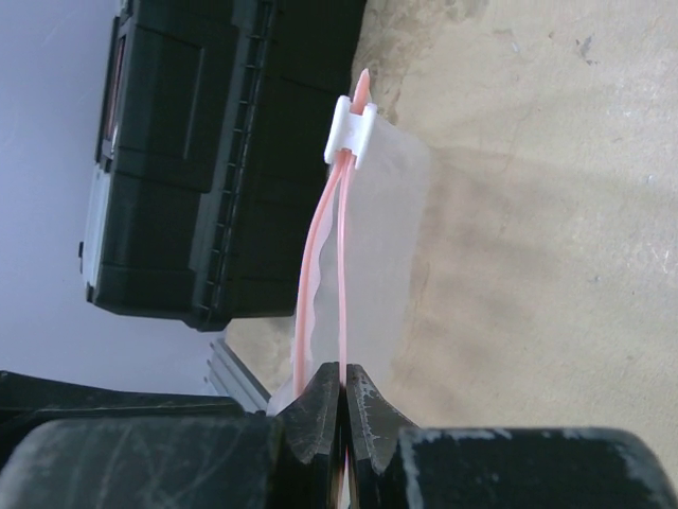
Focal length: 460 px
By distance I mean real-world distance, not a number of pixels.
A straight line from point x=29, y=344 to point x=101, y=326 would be 8.6 centimetres long.
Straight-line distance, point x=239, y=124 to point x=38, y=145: 31.3 centimetres.
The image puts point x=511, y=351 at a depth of 29.0 centimetres.
